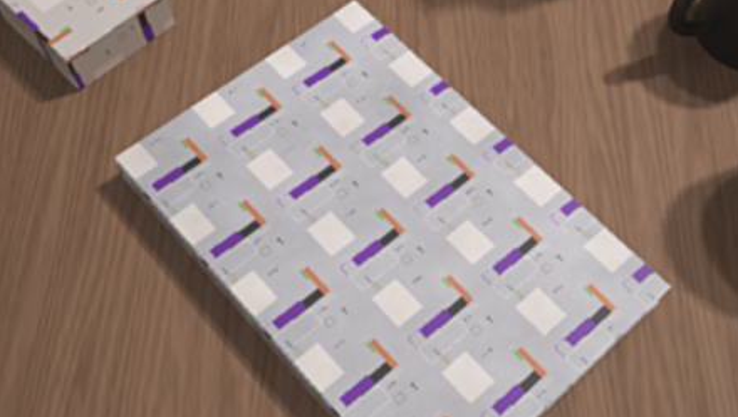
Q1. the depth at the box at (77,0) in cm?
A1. 50.9cm

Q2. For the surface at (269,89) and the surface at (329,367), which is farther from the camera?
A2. the surface at (269,89)

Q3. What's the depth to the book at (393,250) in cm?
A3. 44.5cm

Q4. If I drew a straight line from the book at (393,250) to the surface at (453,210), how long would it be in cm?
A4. 4.0cm

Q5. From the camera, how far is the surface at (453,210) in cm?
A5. 45.6cm

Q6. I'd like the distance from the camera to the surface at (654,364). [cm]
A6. 43.9cm

